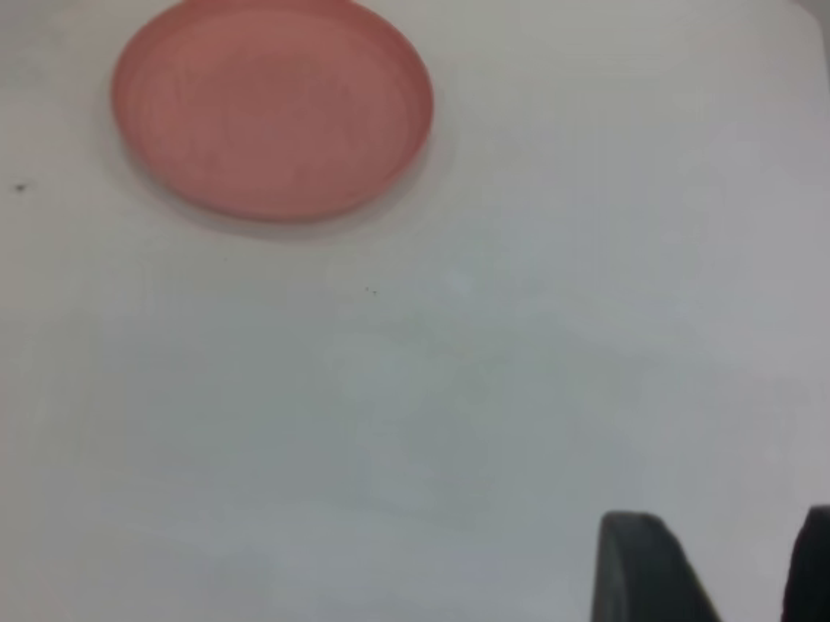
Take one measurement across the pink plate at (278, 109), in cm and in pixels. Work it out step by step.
True span ≈ 20.2 cm
Edges: (115, 110), (433, 110)
Span in the image = 433 - 115 = 318 px
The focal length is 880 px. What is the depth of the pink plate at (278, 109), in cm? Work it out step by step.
Depth = focal length · true span / span in the image = 880 · 20.2 / 318 = 55.9 cm
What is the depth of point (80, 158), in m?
0.549
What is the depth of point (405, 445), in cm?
46.8
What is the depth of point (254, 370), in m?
0.483
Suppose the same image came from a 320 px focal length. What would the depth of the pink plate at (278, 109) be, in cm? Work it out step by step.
Depth = focal length · true span / span in the image = 320 · 20.2 / 318 = 20.3 cm
